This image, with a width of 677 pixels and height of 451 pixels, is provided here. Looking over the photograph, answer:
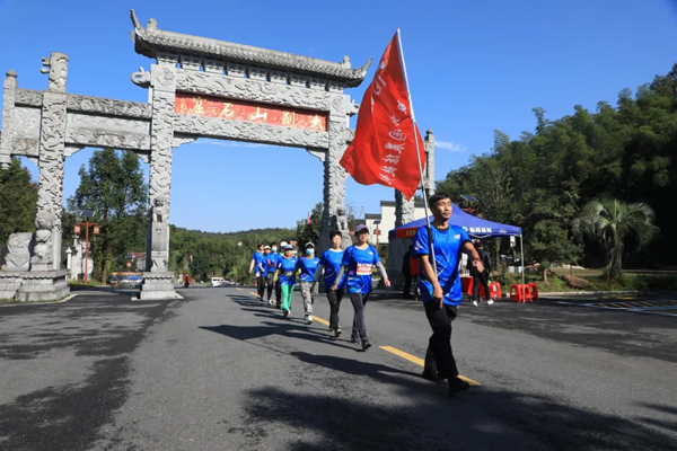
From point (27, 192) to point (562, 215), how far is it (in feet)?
129

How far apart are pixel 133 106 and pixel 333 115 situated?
7.88 m

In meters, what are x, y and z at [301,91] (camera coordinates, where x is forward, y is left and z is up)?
(19.77, 1.53, 5.59)

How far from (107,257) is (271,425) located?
43.0 metres

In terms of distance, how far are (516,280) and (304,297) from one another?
14.5 m

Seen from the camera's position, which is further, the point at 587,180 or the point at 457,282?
the point at 587,180

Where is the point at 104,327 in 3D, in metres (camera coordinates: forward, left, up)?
(8.95, 4.43, -1.93)

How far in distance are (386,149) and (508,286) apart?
16.5 m

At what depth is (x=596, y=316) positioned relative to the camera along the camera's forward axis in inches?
432

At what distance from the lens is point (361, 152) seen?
6109mm

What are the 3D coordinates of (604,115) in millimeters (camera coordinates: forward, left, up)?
(37438, -21041, 8711)

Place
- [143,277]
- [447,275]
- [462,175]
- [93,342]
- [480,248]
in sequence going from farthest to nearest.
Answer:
[462,175]
[143,277]
[480,248]
[93,342]
[447,275]

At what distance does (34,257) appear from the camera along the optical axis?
571 inches

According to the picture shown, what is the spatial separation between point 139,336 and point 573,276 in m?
19.2

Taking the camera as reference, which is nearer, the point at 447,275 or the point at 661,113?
the point at 447,275

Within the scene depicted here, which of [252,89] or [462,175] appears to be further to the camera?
[462,175]

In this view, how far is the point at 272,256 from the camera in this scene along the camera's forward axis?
1305 cm

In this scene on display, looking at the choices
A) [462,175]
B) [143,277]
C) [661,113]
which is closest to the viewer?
[143,277]

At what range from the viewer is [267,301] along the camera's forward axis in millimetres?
14891

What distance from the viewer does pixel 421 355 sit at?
20.5 ft

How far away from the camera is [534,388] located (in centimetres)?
463

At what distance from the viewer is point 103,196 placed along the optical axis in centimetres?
3947

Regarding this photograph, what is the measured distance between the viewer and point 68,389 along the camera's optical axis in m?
4.66
